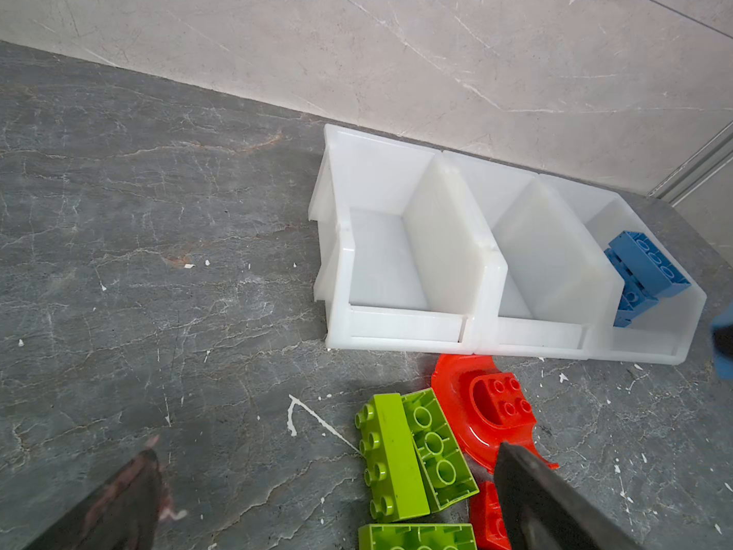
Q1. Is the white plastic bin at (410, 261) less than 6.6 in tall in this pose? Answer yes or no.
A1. Yes.

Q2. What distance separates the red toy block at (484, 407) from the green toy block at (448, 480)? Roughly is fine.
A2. 3 in.

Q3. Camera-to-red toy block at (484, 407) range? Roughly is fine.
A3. 10 in.

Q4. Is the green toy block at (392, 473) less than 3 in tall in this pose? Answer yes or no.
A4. Yes.

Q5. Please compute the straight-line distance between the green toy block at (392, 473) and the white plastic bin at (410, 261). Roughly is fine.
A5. 8 in.

